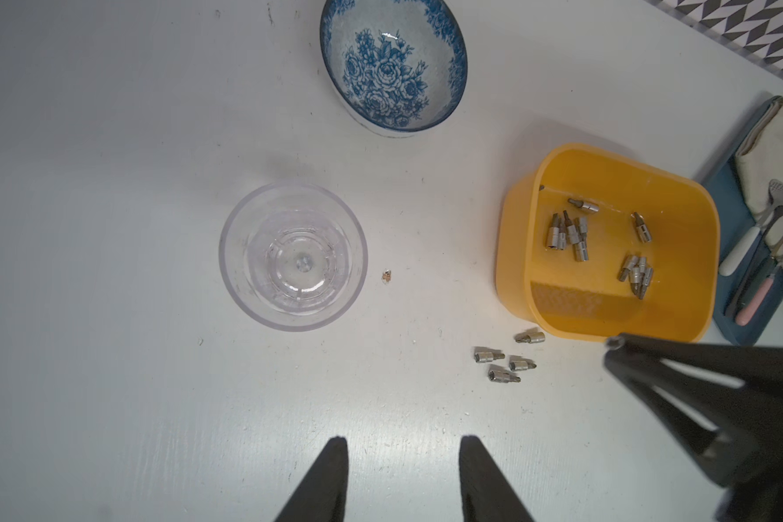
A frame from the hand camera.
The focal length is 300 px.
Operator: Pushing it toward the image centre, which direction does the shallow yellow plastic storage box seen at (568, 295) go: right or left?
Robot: left
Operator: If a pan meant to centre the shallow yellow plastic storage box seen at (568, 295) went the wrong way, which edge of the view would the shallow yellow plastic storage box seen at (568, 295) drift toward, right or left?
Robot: right
